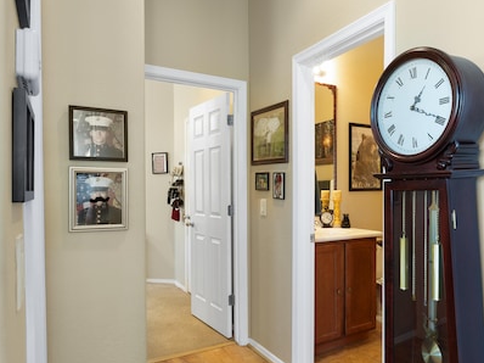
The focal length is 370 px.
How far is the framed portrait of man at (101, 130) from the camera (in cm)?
197.1
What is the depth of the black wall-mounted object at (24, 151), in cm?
67.2
